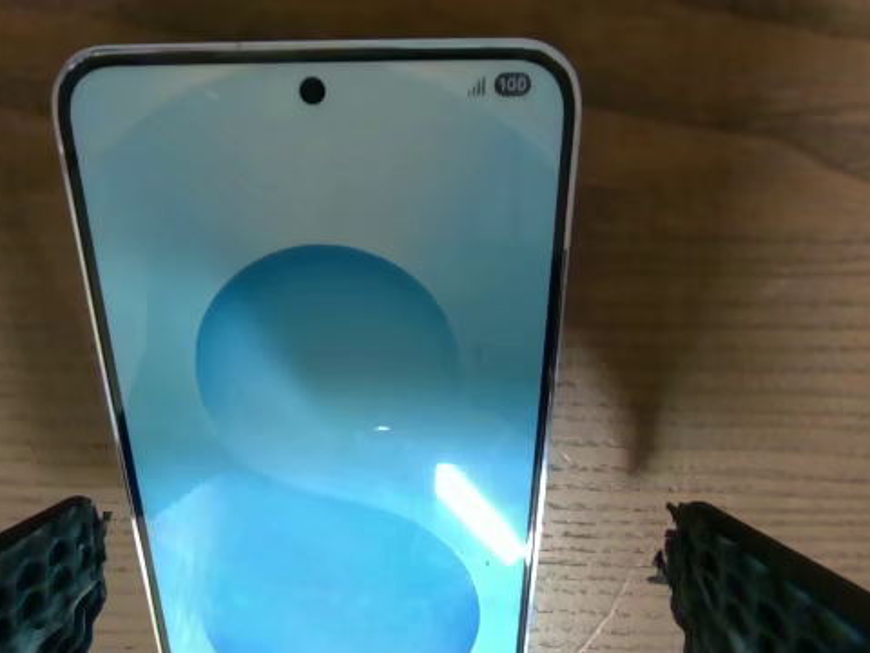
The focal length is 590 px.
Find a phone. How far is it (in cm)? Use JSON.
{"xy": [319, 184], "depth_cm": 8.1}
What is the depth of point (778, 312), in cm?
9.6
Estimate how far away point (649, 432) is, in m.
0.103
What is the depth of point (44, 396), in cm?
9.9
